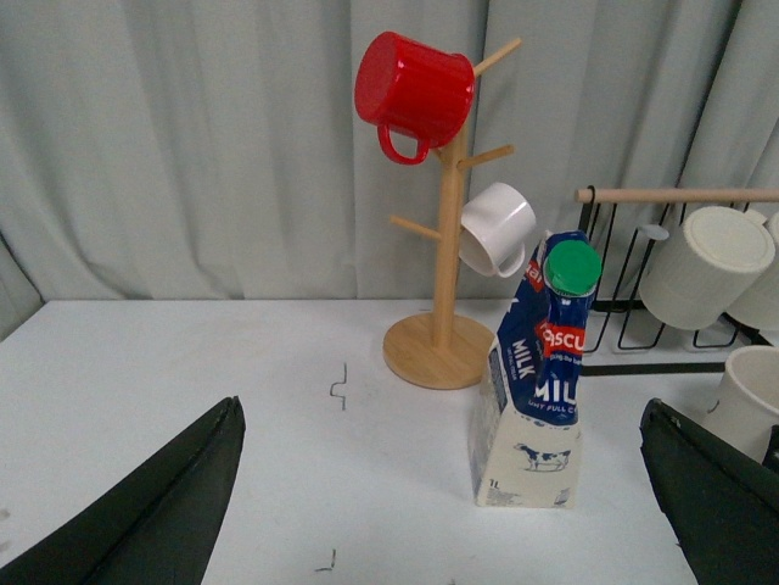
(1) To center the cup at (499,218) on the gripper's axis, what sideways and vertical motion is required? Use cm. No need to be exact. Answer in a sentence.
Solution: Aligning the claw with the cup at (499,218) in the gripper's frame takes 9 centimetres right and 9 centimetres down.
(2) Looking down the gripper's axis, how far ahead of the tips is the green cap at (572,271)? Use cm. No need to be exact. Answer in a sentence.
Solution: Along the gripper's pointing direction, the green cap at (572,271) lies ahead of the fingertips by 16 centimetres.
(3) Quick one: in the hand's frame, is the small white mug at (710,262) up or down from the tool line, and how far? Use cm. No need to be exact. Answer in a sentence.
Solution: In gripper coordinates, the vertical correction needed to align with the small white mug at (710,262) is 10 centimetres down.
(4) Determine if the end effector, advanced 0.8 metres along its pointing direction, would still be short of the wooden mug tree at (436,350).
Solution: no
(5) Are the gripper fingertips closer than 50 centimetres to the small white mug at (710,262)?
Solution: yes
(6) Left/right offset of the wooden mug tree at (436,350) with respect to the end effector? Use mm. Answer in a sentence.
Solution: To line the gripper up with the wooden mug tree at (436,350), it needs to move 41 millimetres right.
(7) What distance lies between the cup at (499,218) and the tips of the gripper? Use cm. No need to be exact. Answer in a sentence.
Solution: The gap from the gripper tips to the cup at (499,218) is around 37 centimetres.
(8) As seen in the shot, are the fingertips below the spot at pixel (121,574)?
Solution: No.
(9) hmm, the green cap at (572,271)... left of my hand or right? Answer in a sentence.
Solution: The lateral correction needed for the green cap at (572,271) is to the right.
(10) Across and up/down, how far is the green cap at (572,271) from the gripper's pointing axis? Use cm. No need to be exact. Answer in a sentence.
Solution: In gripper coordinates, pointing the fingers straight at the green cap at (572,271) calls for a shift of 9 centimetres right and 5 centimetres down.
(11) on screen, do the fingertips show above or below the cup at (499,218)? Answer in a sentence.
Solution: The fingertips appear below the cup at (499,218) in the picture.
